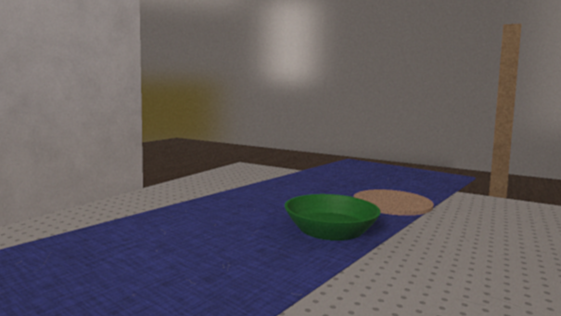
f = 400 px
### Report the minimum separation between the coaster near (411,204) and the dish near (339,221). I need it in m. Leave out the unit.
0.037

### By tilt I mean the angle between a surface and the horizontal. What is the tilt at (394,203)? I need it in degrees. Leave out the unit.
0

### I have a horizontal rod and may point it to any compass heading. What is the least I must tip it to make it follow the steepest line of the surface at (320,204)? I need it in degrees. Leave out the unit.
55

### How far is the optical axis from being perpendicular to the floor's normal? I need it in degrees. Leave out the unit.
10

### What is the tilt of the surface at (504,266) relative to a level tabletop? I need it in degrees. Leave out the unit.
0

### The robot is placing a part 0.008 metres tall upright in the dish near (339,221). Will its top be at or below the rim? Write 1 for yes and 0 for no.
1

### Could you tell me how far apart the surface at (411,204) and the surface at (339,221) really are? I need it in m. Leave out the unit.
0.112

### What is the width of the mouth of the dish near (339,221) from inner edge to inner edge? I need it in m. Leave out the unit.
0.082

